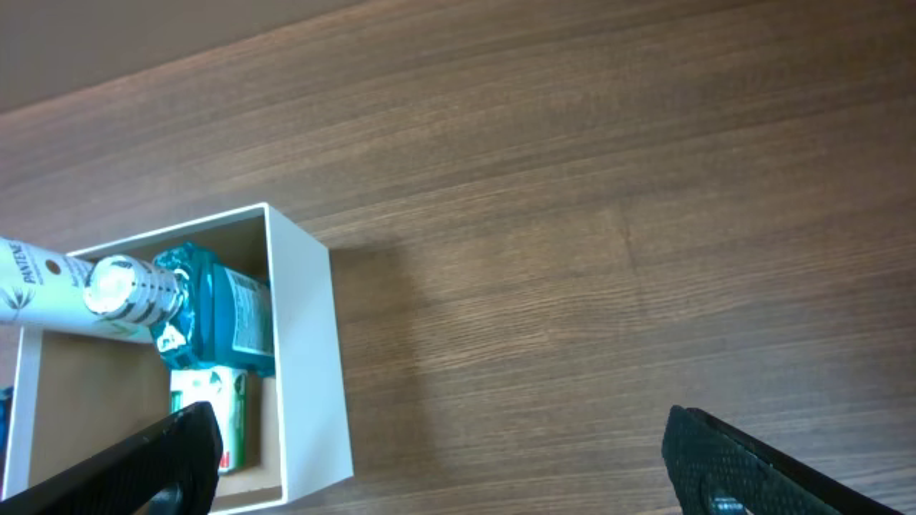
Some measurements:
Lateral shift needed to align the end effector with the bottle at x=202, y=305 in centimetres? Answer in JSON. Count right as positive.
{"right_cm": -14.5}
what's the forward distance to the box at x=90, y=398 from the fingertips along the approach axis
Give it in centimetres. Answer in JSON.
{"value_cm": 19.8}
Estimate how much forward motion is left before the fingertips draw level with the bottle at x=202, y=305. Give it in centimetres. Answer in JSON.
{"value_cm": 15.7}
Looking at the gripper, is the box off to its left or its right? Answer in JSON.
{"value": "left"}
